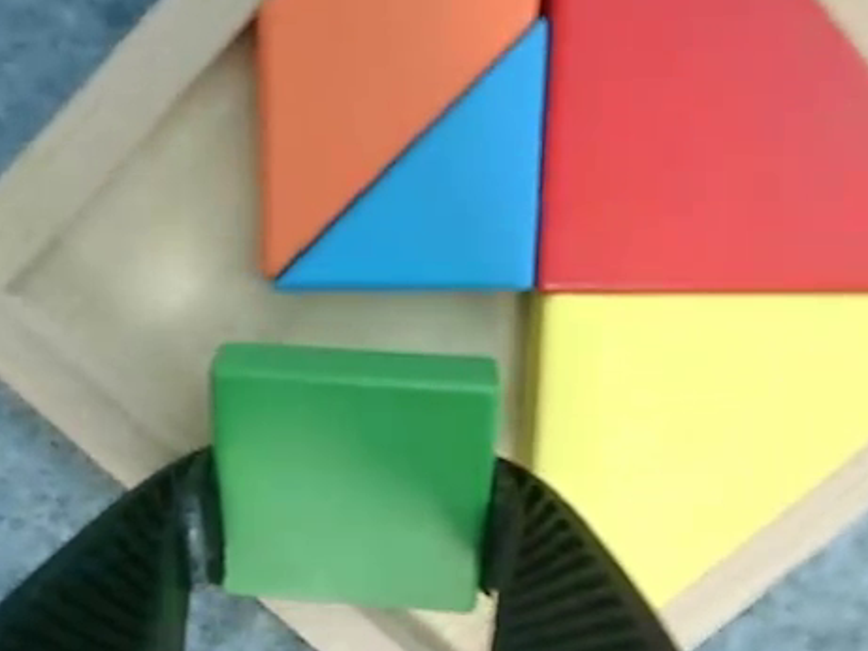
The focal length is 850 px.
Grasp planning: width of the green square in centimeters? Format: JSON -> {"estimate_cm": 3.6}
